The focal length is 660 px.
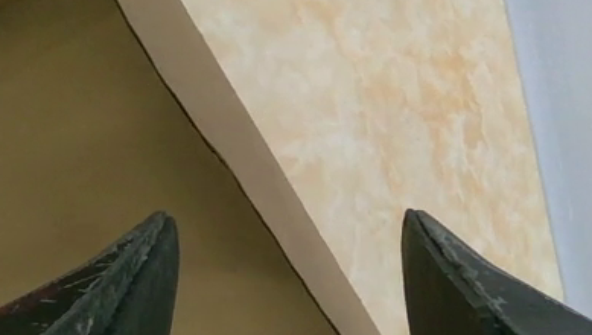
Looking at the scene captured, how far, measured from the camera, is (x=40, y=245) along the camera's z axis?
0.23m

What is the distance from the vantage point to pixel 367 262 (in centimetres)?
41.9

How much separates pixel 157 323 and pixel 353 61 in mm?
326

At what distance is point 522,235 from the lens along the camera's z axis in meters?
0.53

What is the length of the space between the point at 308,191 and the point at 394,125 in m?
0.09

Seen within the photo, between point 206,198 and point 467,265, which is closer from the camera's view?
point 467,265

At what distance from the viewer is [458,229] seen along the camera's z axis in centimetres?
48.0

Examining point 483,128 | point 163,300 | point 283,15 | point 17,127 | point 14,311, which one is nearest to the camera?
point 14,311

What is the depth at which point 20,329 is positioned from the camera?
84mm

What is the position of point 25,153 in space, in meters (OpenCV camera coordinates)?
(-0.087, -0.005, 0.214)

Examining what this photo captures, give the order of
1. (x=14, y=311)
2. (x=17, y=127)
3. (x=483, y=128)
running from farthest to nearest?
(x=483, y=128), (x=17, y=127), (x=14, y=311)

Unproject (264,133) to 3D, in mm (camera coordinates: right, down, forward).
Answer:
(-18, -20, 379)

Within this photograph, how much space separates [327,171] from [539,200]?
23.7 cm

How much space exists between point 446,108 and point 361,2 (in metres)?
0.11

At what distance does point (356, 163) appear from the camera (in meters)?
0.42

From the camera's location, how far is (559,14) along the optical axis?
0.55 m

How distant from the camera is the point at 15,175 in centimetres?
21.7

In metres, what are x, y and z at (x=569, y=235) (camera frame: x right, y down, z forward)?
(0.240, 0.059, 0.573)

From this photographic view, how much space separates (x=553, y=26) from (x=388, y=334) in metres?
0.30

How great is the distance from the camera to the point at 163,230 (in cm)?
13.4

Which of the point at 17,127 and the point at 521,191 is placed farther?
the point at 521,191

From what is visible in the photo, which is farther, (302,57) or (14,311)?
(302,57)

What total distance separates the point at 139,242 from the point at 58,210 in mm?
109
